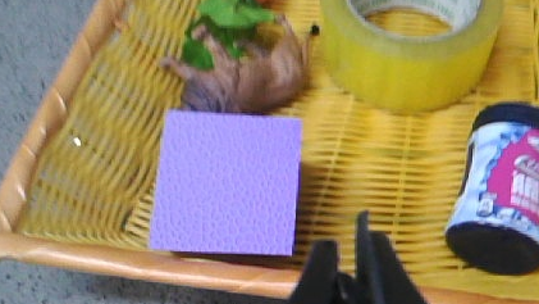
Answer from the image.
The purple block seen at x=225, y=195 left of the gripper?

Yes

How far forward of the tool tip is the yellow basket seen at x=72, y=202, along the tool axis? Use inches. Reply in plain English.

The forward distance from the fingertips along the gripper's axis to the yellow basket seen at x=72, y=202 is 6.5 inches.

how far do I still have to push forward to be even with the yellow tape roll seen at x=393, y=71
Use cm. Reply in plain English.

The gripper's remaining advance to be level with the yellow tape roll seen at x=393, y=71 is 24.1 centimetres.

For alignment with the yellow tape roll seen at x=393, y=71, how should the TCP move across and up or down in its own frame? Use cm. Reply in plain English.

The in-plane displacement from the gripper axis to the yellow tape roll seen at x=393, y=71 amounts to 2.5 centimetres to the right and 3.1 centimetres down.

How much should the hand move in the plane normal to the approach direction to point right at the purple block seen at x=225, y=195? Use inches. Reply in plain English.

The alignment correction needed for the purple block seen at x=225, y=195 in the gripper's own frame is 2.1 inches to the left and 2.2 inches down.

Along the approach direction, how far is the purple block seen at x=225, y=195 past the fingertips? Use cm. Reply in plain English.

The approach depth from the fingertips to the purple block seen at x=225, y=195 is about 14.0 centimetres.

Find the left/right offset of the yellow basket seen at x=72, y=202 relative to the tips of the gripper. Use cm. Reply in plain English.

The lateral shift required before the jaws line up with the yellow basket seen at x=72, y=202 is 13.0 centimetres to the left.

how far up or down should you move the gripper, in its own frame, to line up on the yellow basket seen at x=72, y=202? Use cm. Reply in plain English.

In the tool frame, the vertical correction needed to align with the yellow basket seen at x=72, y=202 is 7.2 centimetres down.

